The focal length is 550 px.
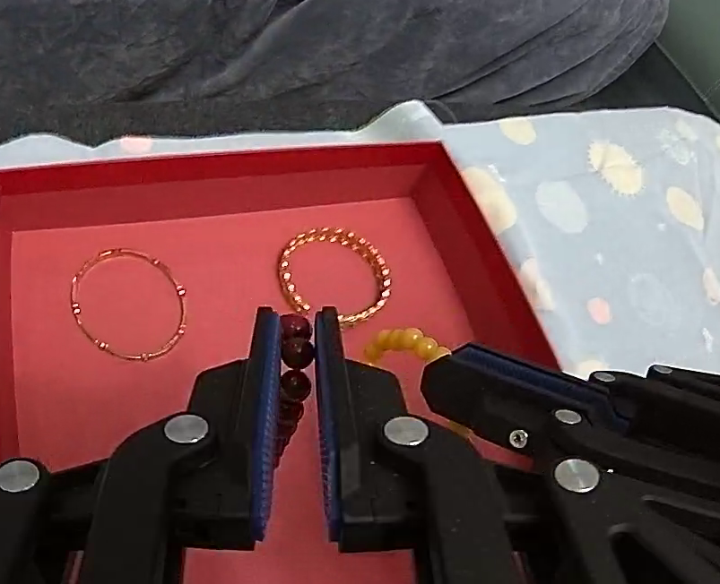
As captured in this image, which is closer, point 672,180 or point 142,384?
point 142,384

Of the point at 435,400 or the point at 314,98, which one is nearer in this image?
the point at 435,400

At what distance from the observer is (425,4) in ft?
2.514

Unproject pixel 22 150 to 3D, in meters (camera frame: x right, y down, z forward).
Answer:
(-0.187, -0.072, 0.258)

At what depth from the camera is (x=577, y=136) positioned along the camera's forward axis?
440mm

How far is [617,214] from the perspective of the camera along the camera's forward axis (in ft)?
1.315

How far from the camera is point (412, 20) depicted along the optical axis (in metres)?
0.785

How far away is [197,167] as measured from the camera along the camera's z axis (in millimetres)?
254

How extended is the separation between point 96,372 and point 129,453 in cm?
17.4

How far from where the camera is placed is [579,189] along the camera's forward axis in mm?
402

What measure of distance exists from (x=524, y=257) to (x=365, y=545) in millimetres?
265

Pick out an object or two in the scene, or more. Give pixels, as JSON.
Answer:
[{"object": "dark red bead bracelet", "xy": [295, 366]}, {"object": "yellow bead bracelet", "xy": [403, 345]}, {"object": "gold chain-link bangle", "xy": [336, 272]}, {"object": "thin gold bangle", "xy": [127, 304]}]

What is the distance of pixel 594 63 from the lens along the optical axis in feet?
3.335

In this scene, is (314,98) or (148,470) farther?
(314,98)

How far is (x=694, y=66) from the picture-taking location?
3.115 ft

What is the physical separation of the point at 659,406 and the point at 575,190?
29.0 centimetres

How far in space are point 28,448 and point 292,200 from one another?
7.43 inches

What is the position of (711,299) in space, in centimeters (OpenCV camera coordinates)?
(28.4, 2.1, 38.3)
